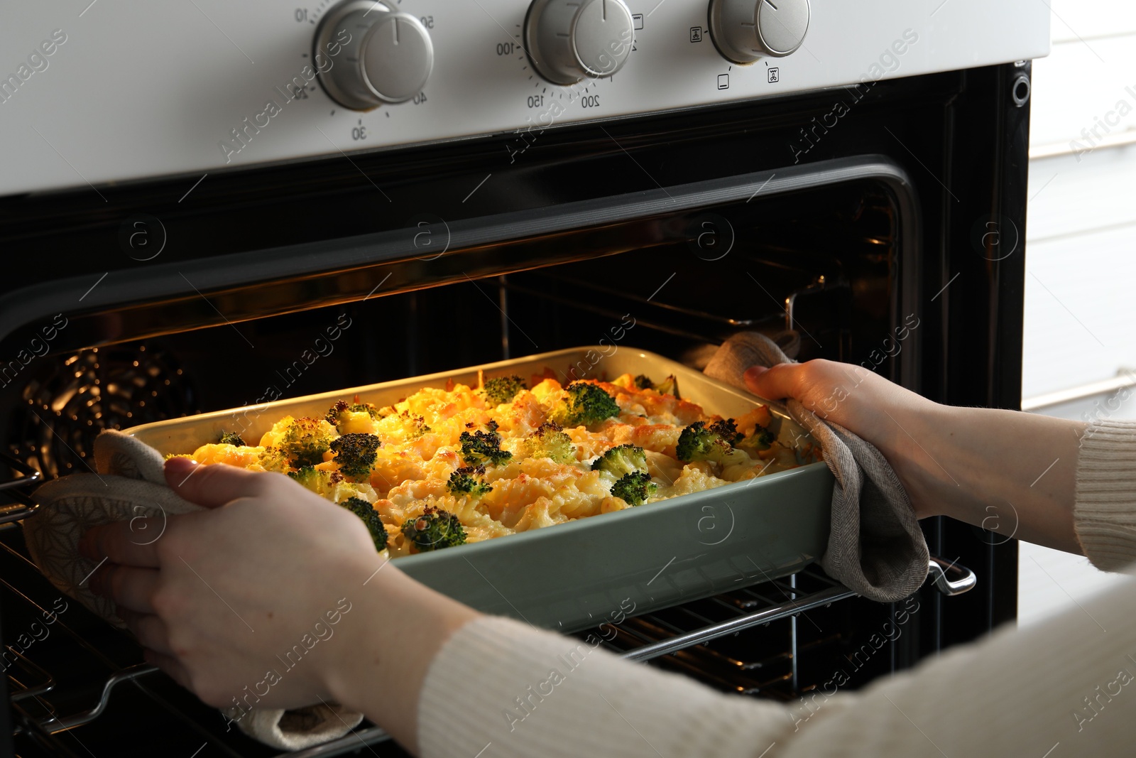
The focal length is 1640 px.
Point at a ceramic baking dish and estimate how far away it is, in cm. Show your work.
Location: (593, 543)
Opposite edges: (128, 430), (821, 543)
Apparent span = sqrt((821 - 128)**2 + (543 - 430)**2) = 702 px
True span ~ 29.9 cm
Distance from the camera = focal length * true span / apparent span = 1640 * 29.9 / 702 = 69.9 cm
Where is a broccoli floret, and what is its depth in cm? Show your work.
Location: (709, 445)
Opposite edges: (679, 439), (749, 456)
Apparent span = sqrt((749 - 679)**2 + (456 - 439)**2) = 72 px
True span ~ 3.4 cm
Distance from the camera = focal length * true span / apparent span = 1640 * 3.4 / 72 = 77.4 cm
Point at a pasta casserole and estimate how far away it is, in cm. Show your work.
Location: (512, 456)
Opposite edges: (190, 456), (808, 442)
Apparent span = sqrt((808 - 190)**2 + (456 - 442)**2) = 618 px
True span ~ 29.3 cm
Distance from the camera = focal length * true span / apparent span = 1640 * 29.3 / 618 = 77.8 cm
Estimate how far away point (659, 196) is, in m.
0.698
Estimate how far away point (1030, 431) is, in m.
0.737
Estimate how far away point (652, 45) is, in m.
0.661
